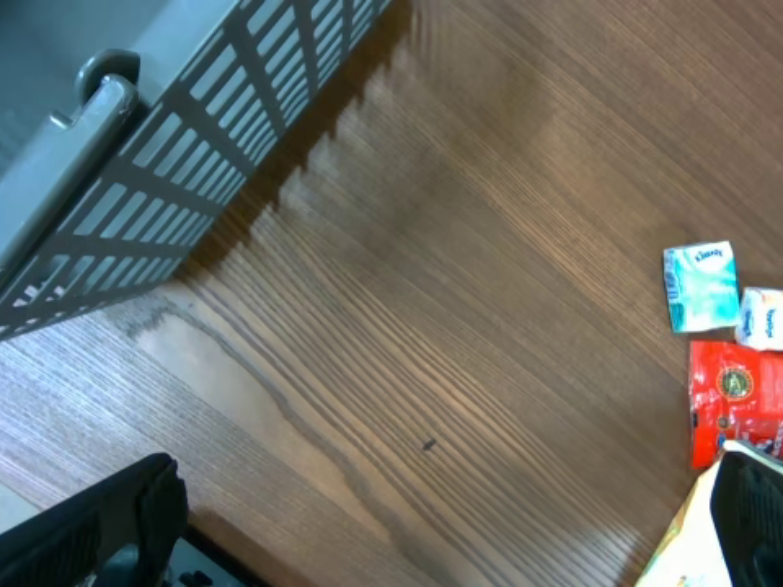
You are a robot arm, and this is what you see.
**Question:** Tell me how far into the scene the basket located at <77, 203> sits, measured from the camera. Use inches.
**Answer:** 7.5 in.

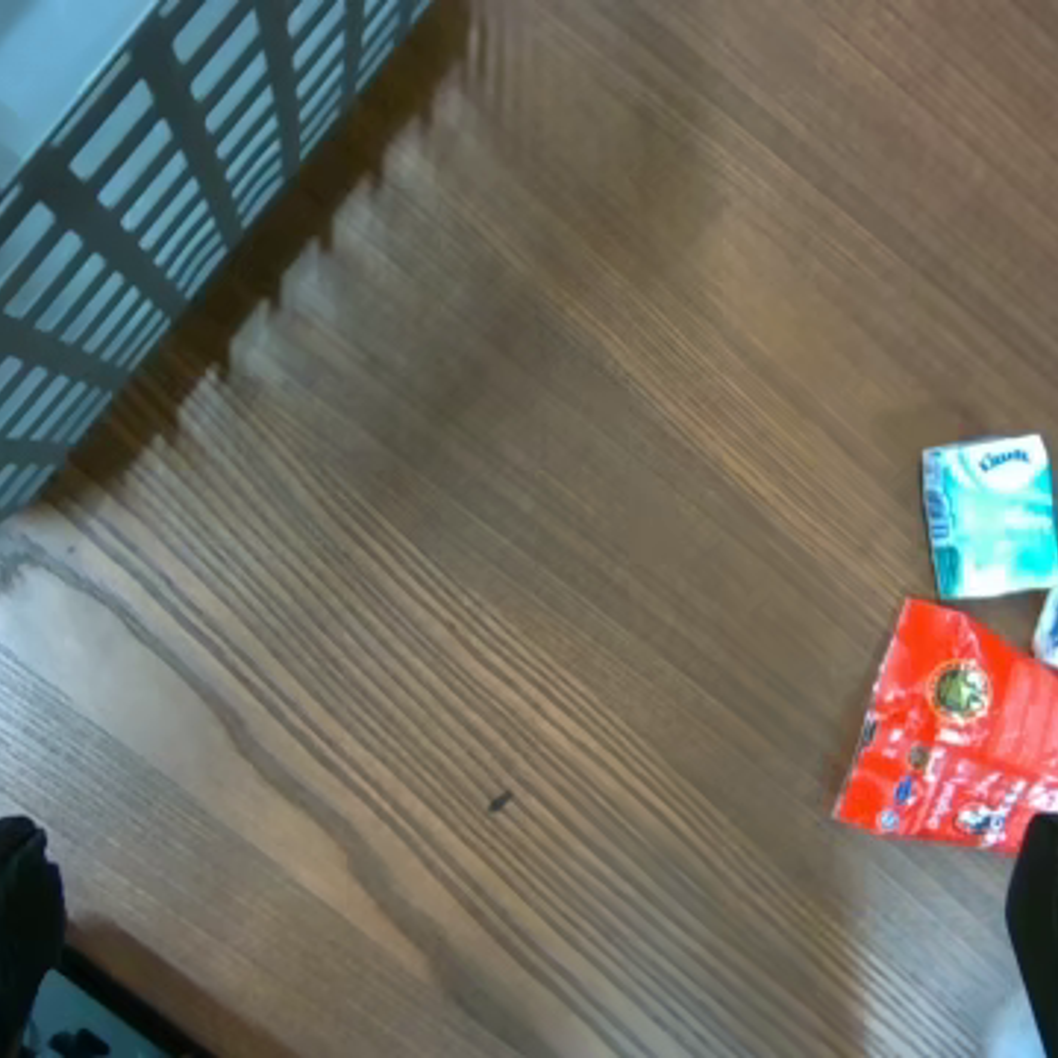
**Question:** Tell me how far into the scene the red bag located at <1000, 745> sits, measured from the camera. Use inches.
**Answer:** 18.0 in.

